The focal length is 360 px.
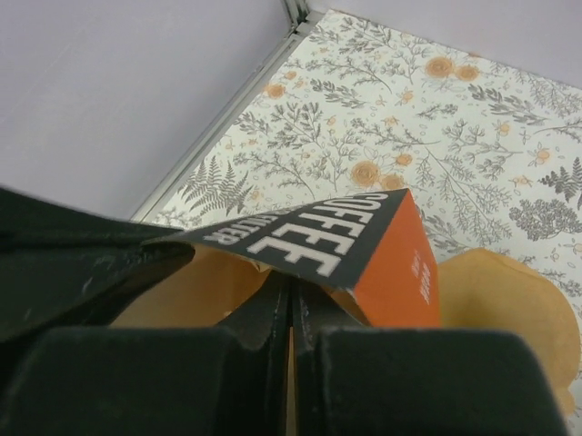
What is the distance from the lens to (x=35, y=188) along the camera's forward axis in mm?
490

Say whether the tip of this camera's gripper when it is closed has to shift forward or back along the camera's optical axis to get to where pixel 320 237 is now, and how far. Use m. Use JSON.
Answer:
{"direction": "back", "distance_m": 0.023}

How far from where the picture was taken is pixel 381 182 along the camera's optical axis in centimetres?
48.6

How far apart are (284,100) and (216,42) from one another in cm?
14.9

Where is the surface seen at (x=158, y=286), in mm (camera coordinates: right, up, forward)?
(-59, -28, 155)

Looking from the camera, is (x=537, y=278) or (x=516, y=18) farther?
(x=516, y=18)

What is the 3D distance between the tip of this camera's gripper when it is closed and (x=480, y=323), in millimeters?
226

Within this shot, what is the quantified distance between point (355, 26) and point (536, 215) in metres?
0.41

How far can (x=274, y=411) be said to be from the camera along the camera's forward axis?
6.5 cm

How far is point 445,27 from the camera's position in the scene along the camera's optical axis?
51.3cm

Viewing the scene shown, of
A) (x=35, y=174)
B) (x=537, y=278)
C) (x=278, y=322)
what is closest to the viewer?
(x=278, y=322)

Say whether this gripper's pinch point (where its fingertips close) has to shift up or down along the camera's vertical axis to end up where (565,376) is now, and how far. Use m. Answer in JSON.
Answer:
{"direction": "down", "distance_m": 0.076}

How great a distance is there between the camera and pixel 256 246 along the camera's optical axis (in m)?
0.12

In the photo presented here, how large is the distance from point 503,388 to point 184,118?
2.153 feet

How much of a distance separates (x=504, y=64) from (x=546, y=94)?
0.07 meters

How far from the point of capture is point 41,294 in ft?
0.26

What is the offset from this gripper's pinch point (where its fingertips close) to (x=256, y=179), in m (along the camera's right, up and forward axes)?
(-0.056, 0.084, 0.396)

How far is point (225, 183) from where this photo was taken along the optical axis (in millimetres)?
559

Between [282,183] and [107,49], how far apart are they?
0.29 meters

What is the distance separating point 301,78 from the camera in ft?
1.94

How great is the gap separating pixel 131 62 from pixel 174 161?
0.19m

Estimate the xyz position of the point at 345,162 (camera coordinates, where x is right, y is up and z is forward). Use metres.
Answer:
(0.073, 0.086, 0.513)

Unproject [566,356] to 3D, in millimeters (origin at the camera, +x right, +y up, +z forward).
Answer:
(171, -85, 221)

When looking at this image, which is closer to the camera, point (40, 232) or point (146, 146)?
point (40, 232)

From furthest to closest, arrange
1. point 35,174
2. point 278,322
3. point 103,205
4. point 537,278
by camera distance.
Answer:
point 103,205, point 35,174, point 537,278, point 278,322

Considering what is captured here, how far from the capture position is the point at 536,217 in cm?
41.6

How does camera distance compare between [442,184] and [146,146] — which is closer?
[442,184]
